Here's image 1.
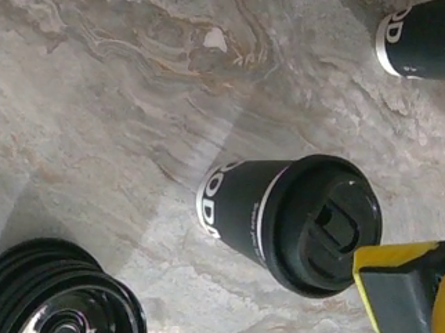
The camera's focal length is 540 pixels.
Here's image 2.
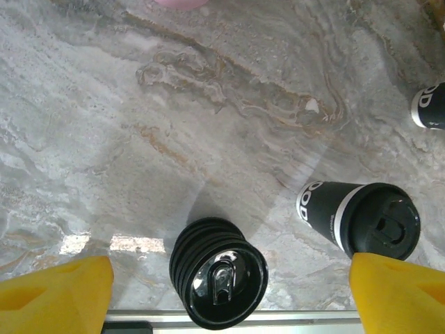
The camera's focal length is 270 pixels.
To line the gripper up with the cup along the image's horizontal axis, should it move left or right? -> right
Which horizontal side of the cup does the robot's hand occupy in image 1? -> left
